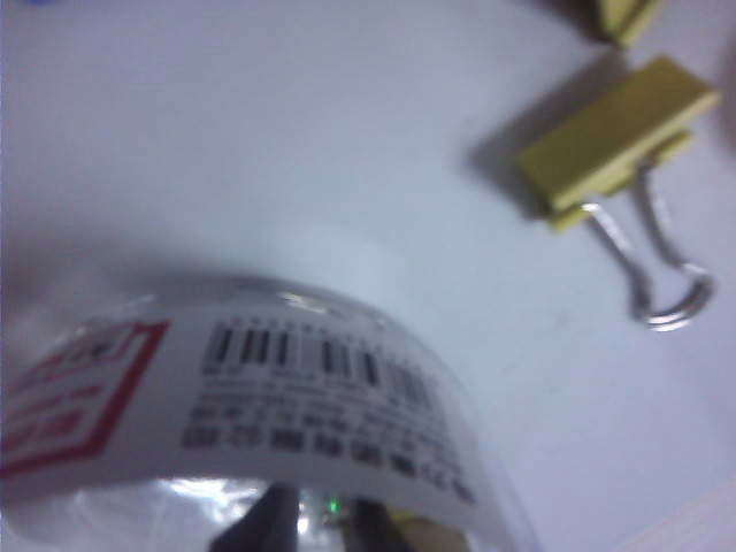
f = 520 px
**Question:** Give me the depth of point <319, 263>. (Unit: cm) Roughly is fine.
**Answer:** I'd estimate 9 cm.

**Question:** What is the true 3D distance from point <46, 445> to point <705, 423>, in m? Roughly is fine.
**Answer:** Close to 0.12 m.

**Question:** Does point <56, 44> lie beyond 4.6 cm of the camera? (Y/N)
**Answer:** Y

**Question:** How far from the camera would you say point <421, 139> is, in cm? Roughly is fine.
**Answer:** It's 8 cm away.

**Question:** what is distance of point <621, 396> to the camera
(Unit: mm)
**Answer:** The camera is 109 mm from point <621, 396>.

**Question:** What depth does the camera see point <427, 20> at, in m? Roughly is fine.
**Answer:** Its depth is about 0.08 m.

